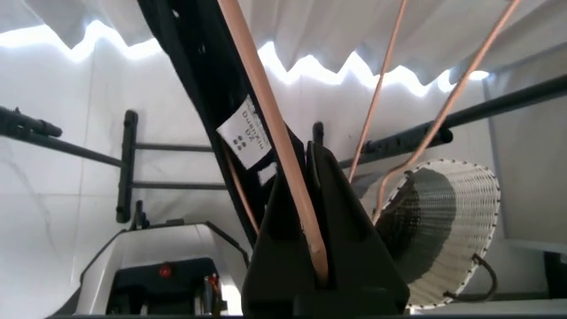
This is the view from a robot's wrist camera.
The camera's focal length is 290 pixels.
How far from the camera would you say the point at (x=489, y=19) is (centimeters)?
Roughly 85.9 cm
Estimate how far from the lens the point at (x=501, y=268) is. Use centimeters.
Roughly 121.4 cm
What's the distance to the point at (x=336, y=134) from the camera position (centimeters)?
Roughly 114.6 cm
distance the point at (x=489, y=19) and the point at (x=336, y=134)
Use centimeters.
Roughly 60.5 cm
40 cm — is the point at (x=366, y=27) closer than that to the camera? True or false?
False
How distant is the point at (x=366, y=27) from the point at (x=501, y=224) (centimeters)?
Roughly 105.7 cm
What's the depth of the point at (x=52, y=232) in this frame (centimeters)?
Roughly 93.9 cm
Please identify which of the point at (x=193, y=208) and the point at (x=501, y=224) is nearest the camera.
The point at (x=193, y=208)
